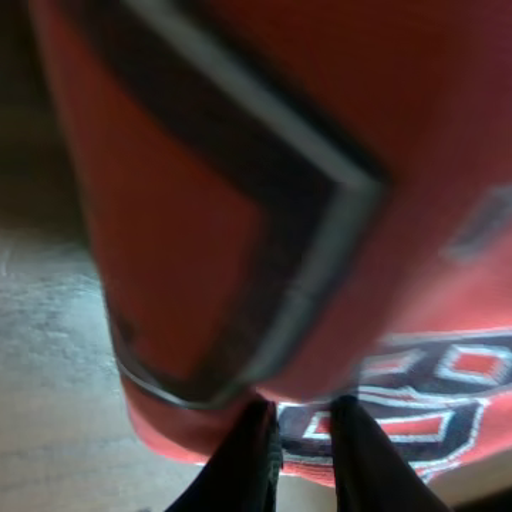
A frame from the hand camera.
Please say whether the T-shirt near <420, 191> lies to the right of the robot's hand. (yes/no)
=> yes
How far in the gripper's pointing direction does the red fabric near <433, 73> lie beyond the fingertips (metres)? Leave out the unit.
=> 0.010
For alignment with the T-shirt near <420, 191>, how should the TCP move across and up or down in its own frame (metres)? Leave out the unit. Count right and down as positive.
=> 0.023, -0.045
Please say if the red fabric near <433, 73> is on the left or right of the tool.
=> right
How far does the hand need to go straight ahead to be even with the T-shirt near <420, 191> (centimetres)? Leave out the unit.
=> 1.4
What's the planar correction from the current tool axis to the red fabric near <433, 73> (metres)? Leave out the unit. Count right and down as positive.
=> 0.022, -0.066
